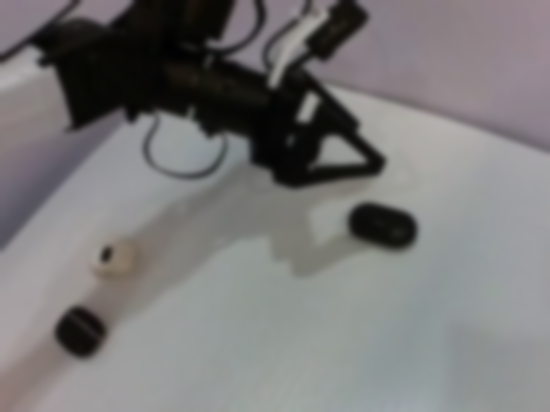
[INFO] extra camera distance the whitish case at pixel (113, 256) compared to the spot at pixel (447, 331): 105 millimeters
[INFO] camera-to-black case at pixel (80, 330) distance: 444 millimeters
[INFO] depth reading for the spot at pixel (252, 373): 404 millimeters
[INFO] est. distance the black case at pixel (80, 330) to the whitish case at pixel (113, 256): 86 millimeters
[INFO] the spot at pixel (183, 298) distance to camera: 469 millimeters
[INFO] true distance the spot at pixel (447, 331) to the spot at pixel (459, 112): 277 millimeters
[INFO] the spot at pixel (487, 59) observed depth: 471 millimeters
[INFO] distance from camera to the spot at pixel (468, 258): 431 millimeters
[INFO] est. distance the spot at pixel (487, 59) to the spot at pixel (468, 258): 212 millimeters
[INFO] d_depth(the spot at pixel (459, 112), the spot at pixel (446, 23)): 75 millimeters
